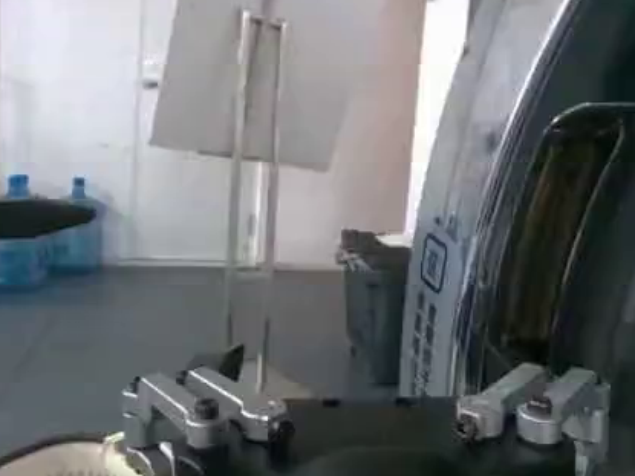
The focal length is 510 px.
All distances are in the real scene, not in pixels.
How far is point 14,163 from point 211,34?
237.4 centimetres

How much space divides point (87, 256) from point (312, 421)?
332.6 centimetres

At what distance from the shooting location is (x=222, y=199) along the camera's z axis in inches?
133.71

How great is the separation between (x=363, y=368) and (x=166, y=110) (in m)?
1.124

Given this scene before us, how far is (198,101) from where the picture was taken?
4.272 feet

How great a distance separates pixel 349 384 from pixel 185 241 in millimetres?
2006

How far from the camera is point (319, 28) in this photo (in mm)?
1492

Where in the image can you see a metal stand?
(237, 202)

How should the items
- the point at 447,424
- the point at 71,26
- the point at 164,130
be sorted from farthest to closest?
the point at 71,26 > the point at 164,130 > the point at 447,424

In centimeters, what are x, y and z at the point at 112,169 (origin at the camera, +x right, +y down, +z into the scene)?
(-128.7, -43.3, 321.8)

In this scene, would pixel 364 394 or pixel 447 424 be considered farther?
pixel 364 394

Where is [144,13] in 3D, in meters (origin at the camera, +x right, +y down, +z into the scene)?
(-1.079, -1.404, 3.173)

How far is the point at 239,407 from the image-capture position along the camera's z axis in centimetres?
13.7

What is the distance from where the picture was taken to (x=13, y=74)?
9.969ft

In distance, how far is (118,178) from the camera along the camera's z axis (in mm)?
3233

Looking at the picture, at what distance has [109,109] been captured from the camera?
125.14 inches

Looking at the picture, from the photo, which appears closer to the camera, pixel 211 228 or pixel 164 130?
pixel 164 130

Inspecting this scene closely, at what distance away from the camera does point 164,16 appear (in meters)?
3.201
